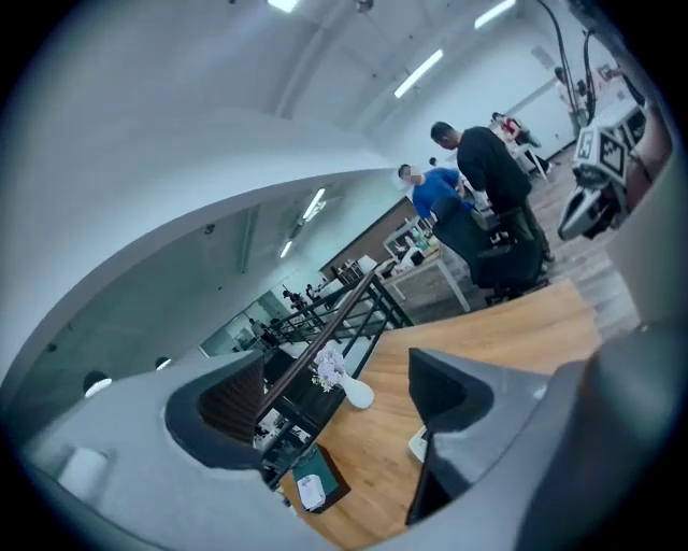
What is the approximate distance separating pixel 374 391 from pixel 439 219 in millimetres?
1252

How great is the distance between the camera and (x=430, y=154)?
3.150m

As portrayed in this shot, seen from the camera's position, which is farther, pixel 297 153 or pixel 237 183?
pixel 297 153

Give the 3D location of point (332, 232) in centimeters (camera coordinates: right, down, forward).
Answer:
(-27.2, -144.5, 571.4)

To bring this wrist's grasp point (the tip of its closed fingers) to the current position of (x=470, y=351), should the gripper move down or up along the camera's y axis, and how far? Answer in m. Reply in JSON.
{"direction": "down", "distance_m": 0.237}

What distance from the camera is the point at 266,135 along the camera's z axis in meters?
1.493

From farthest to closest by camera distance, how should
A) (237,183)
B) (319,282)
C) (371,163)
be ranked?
(319,282)
(371,163)
(237,183)

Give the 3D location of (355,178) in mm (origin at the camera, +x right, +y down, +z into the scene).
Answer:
(249, -1581, 2470)

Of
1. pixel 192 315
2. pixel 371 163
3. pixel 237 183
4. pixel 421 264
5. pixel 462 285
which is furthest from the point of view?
pixel 192 315

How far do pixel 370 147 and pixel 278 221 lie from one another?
3.332m

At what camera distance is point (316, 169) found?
1679mm

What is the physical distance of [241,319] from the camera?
474.9 centimetres

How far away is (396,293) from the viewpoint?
10.690ft

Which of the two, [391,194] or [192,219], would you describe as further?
[391,194]

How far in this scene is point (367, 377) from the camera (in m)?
0.763

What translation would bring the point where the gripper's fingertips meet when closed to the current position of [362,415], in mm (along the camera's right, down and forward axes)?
(87, 550, 445)

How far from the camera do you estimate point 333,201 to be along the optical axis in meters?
5.171

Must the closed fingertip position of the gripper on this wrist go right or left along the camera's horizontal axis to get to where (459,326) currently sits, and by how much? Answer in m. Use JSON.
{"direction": "right", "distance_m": 0.521}

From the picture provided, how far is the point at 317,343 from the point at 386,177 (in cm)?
457.2

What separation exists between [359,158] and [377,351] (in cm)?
297.3

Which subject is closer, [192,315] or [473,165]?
[473,165]

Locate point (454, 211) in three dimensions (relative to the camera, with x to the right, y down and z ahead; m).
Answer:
(0.969, -0.527, 1.172)

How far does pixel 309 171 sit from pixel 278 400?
2006 millimetres

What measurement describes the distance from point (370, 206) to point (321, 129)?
2.755 metres

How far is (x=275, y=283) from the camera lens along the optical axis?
5439 mm

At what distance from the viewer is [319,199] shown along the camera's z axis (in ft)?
14.484

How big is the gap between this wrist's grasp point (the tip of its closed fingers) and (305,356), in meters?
0.980
